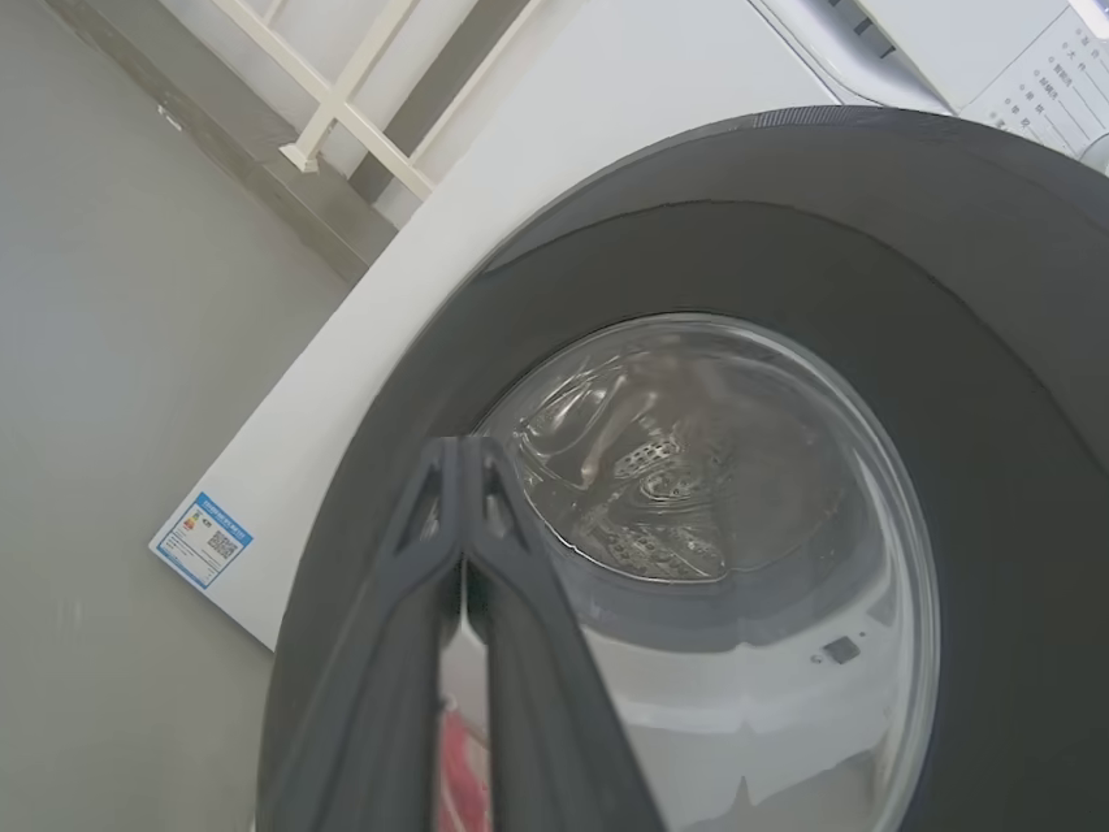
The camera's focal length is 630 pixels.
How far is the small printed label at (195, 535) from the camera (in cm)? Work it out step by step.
Real size ≈ 6.6 cm
Edge pixels: (177, 519), (227, 564)
Size in the image = sqrt((227 - 177)^2 + (564 - 519)^2) = 67 px
Depth = focal length * real size / size in the image = 630 * 6.6 / 67 = 62.1 cm
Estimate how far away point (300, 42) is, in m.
1.265
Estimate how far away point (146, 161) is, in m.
1.072
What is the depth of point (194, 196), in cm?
110.3
